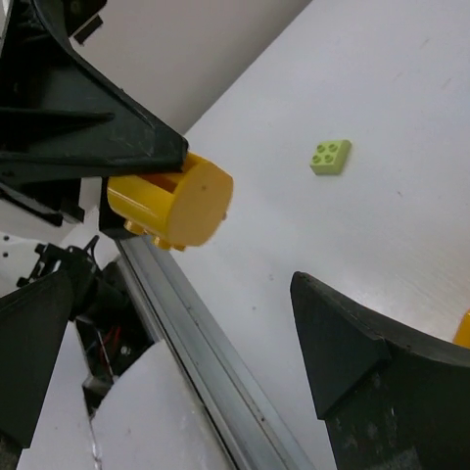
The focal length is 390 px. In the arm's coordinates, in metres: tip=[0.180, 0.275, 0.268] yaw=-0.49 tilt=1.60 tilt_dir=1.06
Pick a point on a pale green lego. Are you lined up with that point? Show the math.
Pale green lego: pixel (328, 161)
Spot straight below the gripper: (382, 431)
Gap right in the picture ≈ 0.035 m (measured in the arm's xy plane; from this camera angle, the point appears left of the landing spot)
Gap up in the picture ≈ 0.278 m
Picture right, in the arm's axes = (cos(yaw), sin(yaw)) = (cos(-0.49), sin(-0.49)) = (0.882, -0.471)
Picture up, in the arm's axes = (-sin(yaw), cos(yaw)) = (0.471, 0.882)
Move = gap right · picture right + gap up · picture up = 0.035 · (0.882, -0.471) + 0.278 · (0.471, 0.882) = (0.162, 0.229) m
Target = tip + move = (0.180, 0.275) + (0.162, 0.229) = (0.342, 0.504) m
Distance to move = √(0.162² + 0.229²) = 0.281 m
Lined up (within 0.02 m)? 0.281 ≥ 0.02, so no
